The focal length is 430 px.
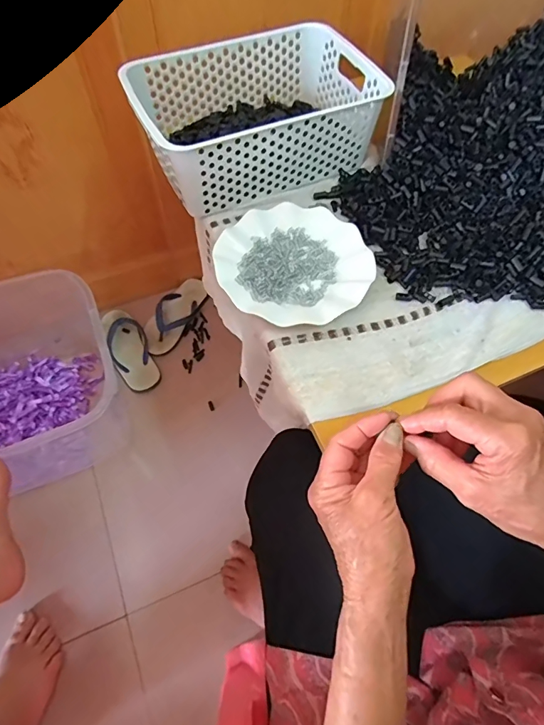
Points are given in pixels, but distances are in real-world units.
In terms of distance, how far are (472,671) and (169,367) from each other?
820 millimetres

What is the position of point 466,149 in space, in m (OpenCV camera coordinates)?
(0.252, -0.277, 0.560)

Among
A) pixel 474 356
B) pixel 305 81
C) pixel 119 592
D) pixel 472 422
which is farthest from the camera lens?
pixel 119 592

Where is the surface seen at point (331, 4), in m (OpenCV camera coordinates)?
(0.099, -0.595, 0.718)

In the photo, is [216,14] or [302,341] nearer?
[302,341]

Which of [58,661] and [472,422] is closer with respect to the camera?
[472,422]

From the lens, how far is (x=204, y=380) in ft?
3.294

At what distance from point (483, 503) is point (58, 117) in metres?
0.797

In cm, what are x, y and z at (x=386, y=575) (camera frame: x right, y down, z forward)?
(7.7, 14.3, 29.0)

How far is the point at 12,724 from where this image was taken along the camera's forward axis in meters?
0.657

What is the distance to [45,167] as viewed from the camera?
74.1 cm

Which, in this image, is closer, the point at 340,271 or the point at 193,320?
the point at 340,271

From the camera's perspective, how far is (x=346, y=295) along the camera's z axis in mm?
495

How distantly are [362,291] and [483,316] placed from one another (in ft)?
0.478

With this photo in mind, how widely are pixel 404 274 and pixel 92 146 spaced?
0.585 metres

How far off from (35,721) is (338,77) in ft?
3.586

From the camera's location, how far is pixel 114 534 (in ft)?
2.745

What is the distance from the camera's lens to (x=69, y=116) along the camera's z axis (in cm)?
69.6

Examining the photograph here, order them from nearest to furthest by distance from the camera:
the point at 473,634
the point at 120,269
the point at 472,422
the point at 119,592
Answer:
the point at 472,422
the point at 473,634
the point at 119,592
the point at 120,269

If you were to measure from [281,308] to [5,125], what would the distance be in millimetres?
559

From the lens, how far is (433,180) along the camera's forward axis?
54.9 cm

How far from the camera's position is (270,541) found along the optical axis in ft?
1.577

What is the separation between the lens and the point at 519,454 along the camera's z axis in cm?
27.3
